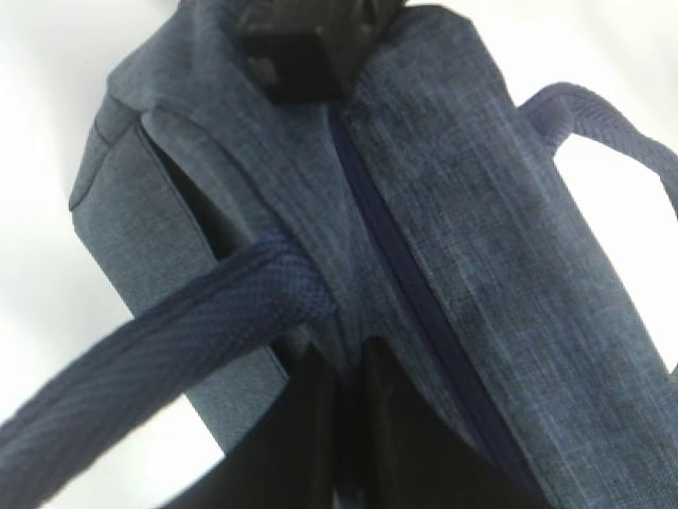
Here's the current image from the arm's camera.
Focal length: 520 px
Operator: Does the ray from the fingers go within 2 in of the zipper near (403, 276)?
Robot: yes
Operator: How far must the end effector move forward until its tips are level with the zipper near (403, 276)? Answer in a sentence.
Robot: Moving straight along its axis, the tool tip reaches the level of the zipper near (403, 276) after 11 mm.
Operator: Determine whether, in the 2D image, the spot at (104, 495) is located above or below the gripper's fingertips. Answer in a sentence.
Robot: The spot at (104, 495) appears below the gripper's fingertips in the 2D image.
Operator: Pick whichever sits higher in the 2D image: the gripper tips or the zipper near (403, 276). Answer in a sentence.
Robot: The zipper near (403, 276) is higher in the 2D image.
